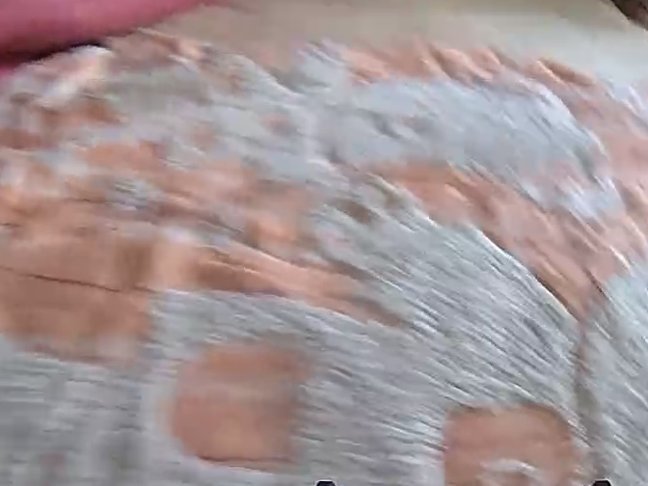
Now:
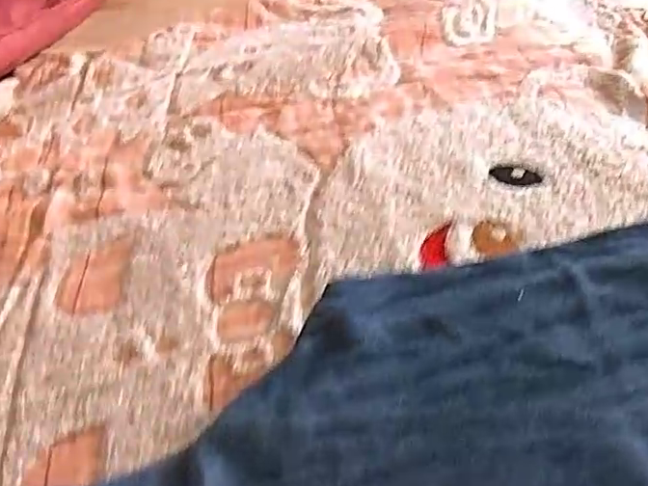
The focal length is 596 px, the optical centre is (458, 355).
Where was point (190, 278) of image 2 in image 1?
[410, 448]
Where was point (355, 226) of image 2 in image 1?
[639, 418]
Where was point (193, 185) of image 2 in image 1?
[388, 283]
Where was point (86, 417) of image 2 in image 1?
out of view
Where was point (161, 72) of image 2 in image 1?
[310, 99]
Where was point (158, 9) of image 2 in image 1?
[286, 23]
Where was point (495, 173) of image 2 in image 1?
out of view
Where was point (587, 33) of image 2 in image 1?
out of view
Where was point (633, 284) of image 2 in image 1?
out of view
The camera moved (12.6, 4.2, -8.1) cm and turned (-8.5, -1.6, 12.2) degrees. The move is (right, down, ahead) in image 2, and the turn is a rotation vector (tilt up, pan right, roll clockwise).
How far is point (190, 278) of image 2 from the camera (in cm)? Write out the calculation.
In image 1: (410, 448)
Lens distortion: too large to triangulate
Depth ≈ 27.1 cm
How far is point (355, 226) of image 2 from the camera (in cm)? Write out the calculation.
In image 1: (639, 418)
Lens distortion: too large to triangulate
Depth ≈ 29.4 cm
